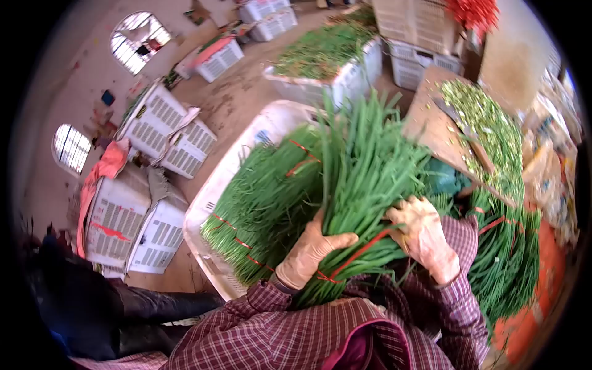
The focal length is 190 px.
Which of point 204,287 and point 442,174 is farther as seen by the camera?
point 204,287

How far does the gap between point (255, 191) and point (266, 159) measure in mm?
146

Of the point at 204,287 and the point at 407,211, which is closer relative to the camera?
the point at 407,211

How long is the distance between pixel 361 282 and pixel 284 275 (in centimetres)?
23.4

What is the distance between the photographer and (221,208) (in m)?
0.706

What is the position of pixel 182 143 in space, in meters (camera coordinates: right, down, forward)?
(-0.817, -0.296, 1.101)

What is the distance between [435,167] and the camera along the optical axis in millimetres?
465

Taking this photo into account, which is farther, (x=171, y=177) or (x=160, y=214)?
(x=171, y=177)

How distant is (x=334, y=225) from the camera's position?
0.301 m

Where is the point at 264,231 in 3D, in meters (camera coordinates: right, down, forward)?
(-0.110, 0.140, 0.561)

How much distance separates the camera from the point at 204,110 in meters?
1.760

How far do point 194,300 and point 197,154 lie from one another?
1007 millimetres

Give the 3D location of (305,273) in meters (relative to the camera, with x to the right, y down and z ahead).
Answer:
(0.007, 0.148, 0.297)

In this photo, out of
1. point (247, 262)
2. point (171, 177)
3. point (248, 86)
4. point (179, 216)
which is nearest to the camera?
point (247, 262)

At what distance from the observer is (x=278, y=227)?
567mm

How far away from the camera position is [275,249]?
56.7 cm

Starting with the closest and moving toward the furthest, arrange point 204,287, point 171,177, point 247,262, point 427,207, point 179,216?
point 427,207 < point 247,262 < point 204,287 < point 179,216 < point 171,177

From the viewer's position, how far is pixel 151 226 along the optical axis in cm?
81.3

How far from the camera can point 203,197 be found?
2.248 ft

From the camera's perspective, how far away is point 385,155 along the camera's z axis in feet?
0.887

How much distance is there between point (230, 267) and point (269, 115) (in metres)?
0.623

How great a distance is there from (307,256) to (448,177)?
20.02 inches

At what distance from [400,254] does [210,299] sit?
0.738 metres
